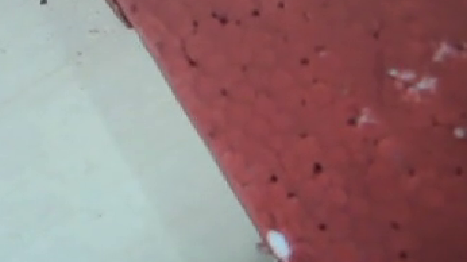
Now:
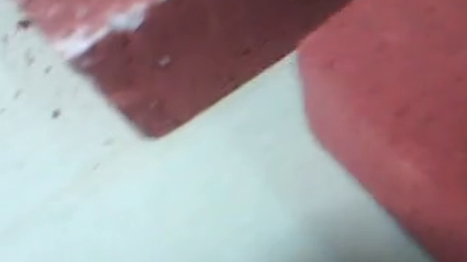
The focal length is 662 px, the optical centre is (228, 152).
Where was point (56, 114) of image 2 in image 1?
[43, 0]
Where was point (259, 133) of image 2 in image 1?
hidden
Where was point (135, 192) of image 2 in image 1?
[118, 79]
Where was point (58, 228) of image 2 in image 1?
[40, 109]
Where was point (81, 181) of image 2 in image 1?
[65, 66]
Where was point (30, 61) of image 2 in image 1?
out of view
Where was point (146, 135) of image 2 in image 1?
[133, 24]
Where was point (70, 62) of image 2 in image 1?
out of view
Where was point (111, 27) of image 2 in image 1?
out of view
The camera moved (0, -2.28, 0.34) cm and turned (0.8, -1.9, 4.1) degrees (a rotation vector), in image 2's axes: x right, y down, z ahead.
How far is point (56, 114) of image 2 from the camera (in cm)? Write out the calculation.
Match in image 1: (43, 0)
Lens distortion: small
With the camera's turn undone = (43, 0) rotated by (-0.8, 1.9, -4.1) degrees = (57, 24)
Parallax in y = 24 - 114 = -90 px
Pixels from centre = 24 - 152 = -128 px
Depth = (focal length * move down - pixels from centre * move ahead) / parallax = (662 * (-2.28) - (-128) * 0.34) / (-90) = (-1509.36 - (-43.52)) / (-90) = -1465.84 / (-90) = 16.3 cm
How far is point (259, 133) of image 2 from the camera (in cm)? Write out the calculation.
Match in image 1: hidden, so can't triangulate
Depth by eye: about 15.8 cm
